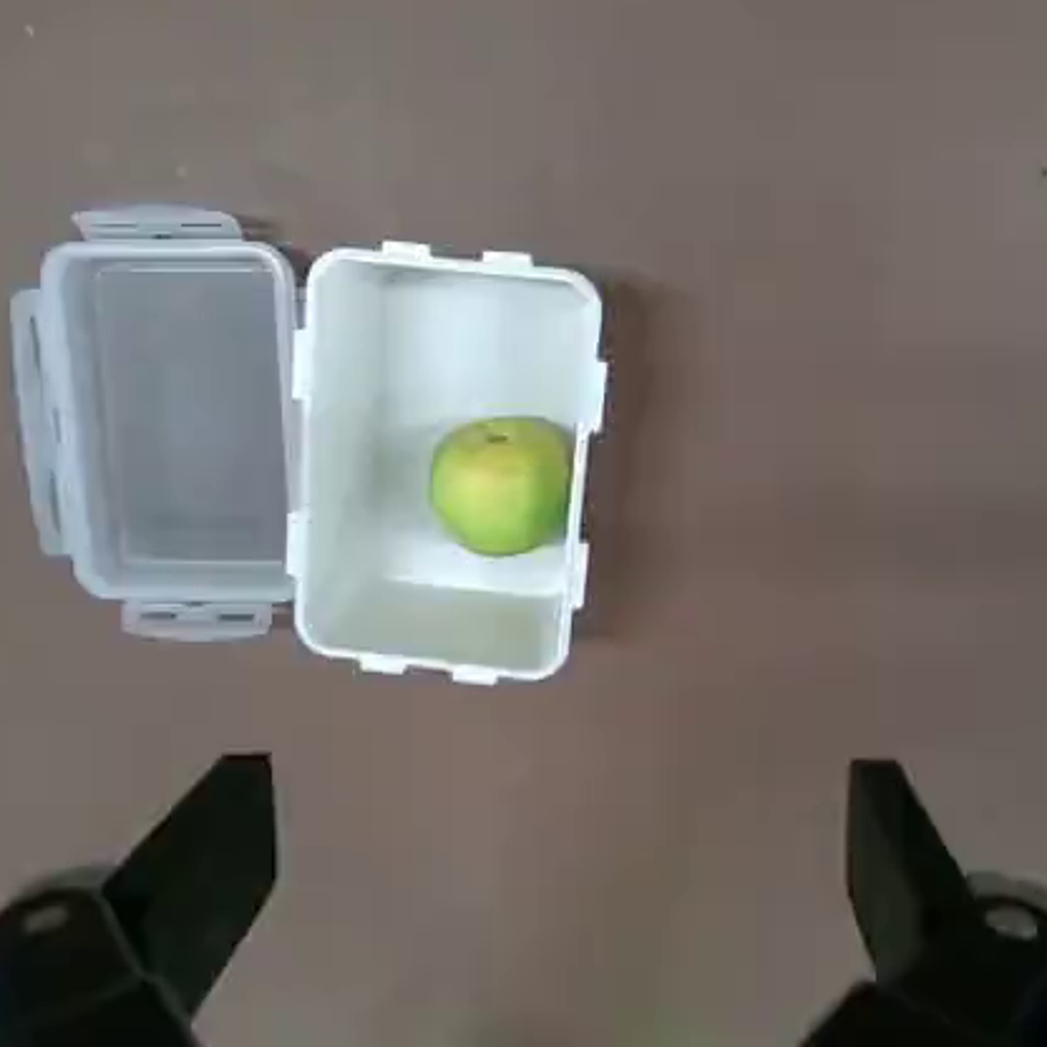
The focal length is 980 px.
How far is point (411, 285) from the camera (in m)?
0.588
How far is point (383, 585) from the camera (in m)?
0.610
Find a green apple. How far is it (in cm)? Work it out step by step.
Pixel: (502, 484)
Endpoints: (431, 487), (572, 487)
Span in the image = 572 - 431 = 141 px
True span: about 7.4 cm
Depth = focal length * true span / span in the image = 980 * 7.4 / 141 = 51.4 cm
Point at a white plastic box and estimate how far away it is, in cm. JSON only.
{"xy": [451, 625], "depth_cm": 57.8}
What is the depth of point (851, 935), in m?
0.662
